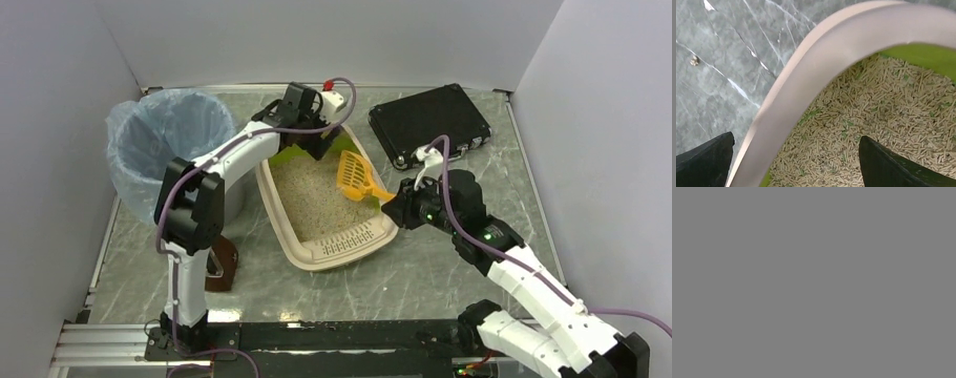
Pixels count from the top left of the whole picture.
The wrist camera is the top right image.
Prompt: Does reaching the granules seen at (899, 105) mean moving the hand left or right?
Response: right

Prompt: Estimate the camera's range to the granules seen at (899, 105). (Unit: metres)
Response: 0.218 m

